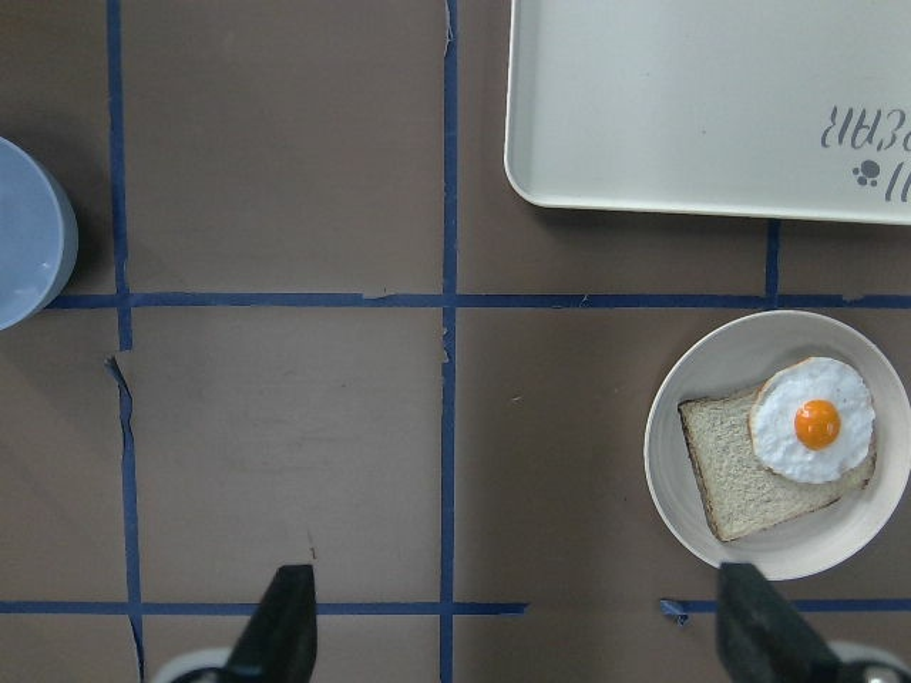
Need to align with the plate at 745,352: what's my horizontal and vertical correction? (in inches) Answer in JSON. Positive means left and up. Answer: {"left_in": -7.7, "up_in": 0.6}
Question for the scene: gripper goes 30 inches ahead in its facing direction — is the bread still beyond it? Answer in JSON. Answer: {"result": false}
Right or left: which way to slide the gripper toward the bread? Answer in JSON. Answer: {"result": "right"}
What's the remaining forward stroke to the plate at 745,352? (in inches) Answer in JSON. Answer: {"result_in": 13.1}
